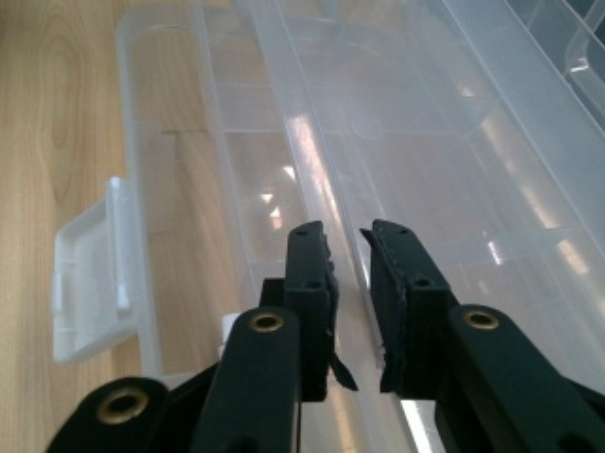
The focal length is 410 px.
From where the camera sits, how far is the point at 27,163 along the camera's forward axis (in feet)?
0.926

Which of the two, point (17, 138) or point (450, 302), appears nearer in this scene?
point (450, 302)

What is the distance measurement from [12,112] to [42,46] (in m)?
0.079

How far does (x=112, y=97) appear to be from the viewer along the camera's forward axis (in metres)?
0.333

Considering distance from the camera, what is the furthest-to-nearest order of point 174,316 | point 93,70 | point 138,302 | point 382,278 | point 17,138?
point 93,70, point 17,138, point 174,316, point 138,302, point 382,278

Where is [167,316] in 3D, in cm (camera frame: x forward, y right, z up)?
(25.2, -8.2, -5.5)

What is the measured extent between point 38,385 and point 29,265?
0.072m

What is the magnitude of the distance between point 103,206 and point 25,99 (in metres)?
0.184

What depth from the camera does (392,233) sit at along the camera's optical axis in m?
0.098

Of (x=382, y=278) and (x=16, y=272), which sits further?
(x=16, y=272)

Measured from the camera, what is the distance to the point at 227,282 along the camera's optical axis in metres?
0.274

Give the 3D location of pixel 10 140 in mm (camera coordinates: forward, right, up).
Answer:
(288, -202, 60)

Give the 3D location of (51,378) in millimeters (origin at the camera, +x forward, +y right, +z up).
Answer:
(219, -132, -81)

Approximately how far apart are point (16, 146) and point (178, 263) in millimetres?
142

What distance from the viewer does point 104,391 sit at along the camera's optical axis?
0.058 m

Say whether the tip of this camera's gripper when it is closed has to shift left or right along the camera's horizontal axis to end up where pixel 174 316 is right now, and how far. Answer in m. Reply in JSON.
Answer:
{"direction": "left", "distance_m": 0.090}

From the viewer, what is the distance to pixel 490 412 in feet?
0.172

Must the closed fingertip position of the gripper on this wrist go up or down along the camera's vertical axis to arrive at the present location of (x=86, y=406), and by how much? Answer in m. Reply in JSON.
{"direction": "down", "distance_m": 0.018}

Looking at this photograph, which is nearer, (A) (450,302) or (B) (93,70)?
(A) (450,302)

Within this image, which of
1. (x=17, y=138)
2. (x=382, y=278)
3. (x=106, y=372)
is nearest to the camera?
(x=382, y=278)

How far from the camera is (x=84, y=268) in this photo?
0.641 ft

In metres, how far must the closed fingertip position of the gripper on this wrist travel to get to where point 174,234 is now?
0.197

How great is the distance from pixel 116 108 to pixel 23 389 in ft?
0.692

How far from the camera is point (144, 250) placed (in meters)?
0.168

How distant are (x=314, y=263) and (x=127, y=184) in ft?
0.411

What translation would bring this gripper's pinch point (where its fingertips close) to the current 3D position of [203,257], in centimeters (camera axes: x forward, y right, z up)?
(16.7, -7.8, -1.5)

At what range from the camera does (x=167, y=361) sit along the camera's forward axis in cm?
23.9
